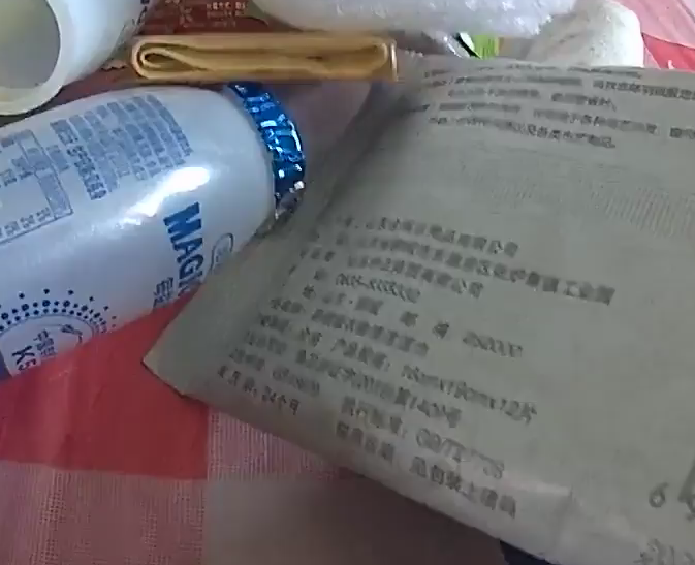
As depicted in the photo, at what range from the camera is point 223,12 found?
0.158m

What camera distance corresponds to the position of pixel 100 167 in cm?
9.1

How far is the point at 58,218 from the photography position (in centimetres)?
8.6

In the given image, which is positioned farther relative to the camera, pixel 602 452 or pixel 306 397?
pixel 306 397

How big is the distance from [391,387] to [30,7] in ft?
0.281

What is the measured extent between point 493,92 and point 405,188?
0.091 ft

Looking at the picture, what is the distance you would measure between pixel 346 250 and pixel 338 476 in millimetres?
41

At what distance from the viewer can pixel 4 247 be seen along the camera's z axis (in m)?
0.082

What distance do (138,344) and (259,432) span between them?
30 millimetres

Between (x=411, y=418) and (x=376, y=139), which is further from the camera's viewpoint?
(x=376, y=139)

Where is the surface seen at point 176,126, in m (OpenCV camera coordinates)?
(-0.028, -0.026, 0.100)

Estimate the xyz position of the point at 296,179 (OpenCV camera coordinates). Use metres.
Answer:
(-0.009, -0.019, 0.116)

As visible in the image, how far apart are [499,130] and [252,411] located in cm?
6.5

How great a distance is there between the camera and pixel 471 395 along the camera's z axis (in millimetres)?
84

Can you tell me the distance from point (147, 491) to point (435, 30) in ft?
0.333

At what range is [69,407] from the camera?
11.0cm

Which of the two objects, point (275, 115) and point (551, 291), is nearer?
point (551, 291)

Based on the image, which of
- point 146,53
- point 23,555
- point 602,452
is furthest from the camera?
point 146,53

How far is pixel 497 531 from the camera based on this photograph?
75 millimetres

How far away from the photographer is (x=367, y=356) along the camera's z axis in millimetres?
96

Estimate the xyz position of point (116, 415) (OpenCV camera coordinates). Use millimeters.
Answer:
(-42, 25, 111)

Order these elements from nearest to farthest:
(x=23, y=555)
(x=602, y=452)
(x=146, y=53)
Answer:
(x=602, y=452)
(x=23, y=555)
(x=146, y=53)

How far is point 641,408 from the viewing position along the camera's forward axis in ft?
0.232
